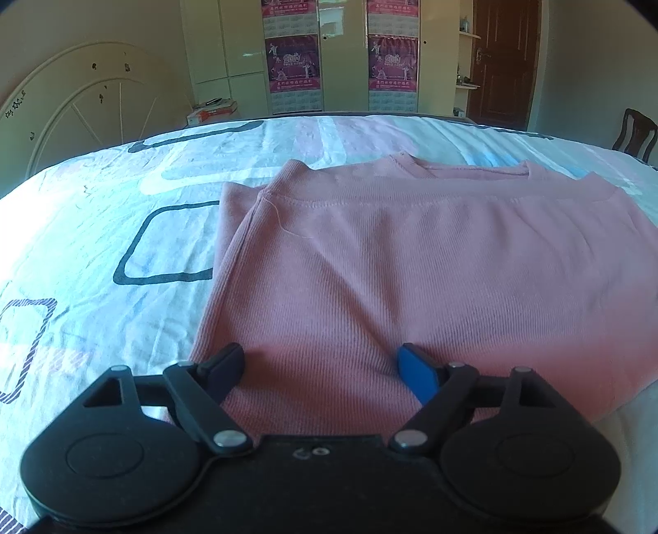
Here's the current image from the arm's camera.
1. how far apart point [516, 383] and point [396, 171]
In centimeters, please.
Looks like 25.3cm.
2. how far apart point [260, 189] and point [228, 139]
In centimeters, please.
Looks like 20.1cm.
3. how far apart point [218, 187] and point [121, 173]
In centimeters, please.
Looks like 20.5cm.
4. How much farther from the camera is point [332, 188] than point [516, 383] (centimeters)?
About 18.1cm further away.
